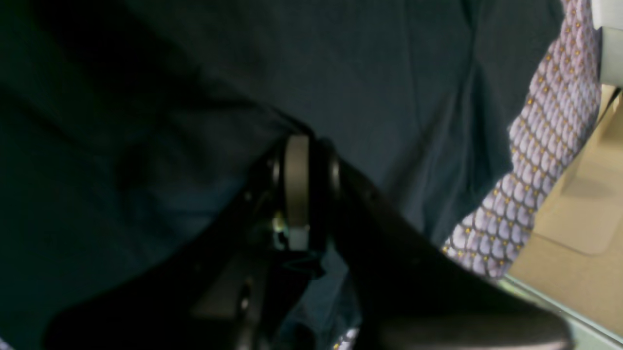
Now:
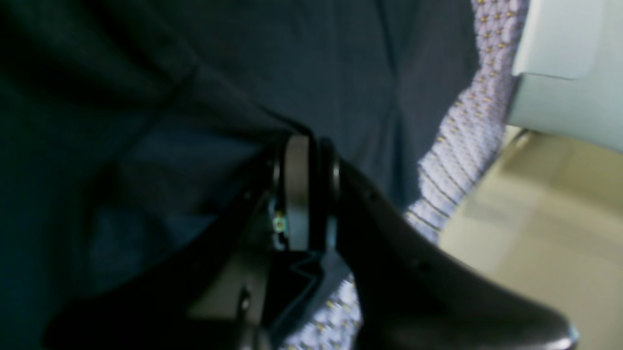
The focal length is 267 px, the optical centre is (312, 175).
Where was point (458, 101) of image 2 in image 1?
[548, 55]
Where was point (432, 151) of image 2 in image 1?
[522, 117]
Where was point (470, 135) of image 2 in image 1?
[565, 97]
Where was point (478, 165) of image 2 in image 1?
[578, 133]
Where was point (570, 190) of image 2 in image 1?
out of view
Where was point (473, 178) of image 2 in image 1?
[573, 148]
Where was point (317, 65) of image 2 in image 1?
[386, 23]
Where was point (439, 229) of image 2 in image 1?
[533, 209]
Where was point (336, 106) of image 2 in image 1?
[408, 67]
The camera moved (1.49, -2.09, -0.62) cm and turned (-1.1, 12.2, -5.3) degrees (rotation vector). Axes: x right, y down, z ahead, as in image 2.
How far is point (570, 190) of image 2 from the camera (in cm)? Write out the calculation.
Same point in image 1: out of view, so can't triangulate
Depth by eye ≈ 50.4 cm
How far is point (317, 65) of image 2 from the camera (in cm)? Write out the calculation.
Same point in image 1: (386, 23)
Lens distortion: small
With the camera's turn undone = (386, 23) rotated by (1.1, -12.2, 5.3) degrees = (341, 27)
Disparity in y = 27 - 65 = -38 px
Pixels from centre = 27 - 175 = -148 px
Depth = (focal length * move down - pixels from centre * move ahead) / disparity = (267 * (-2.09) - (-148) * (-0.62)) / (-38) = (-558.03 - 91.76) / (-38) = -649.79 / (-38) = 17.1 cm
